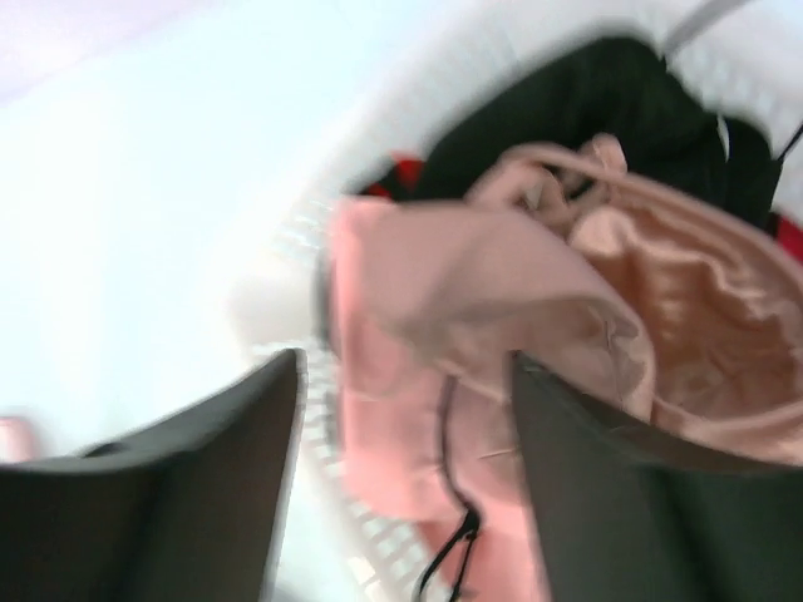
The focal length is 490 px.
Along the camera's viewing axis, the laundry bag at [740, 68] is 20 cm out.
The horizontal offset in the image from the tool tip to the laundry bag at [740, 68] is 14 cm to the right.
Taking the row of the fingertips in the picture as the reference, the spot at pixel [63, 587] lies below it.
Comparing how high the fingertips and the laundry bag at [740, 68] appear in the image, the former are lower.
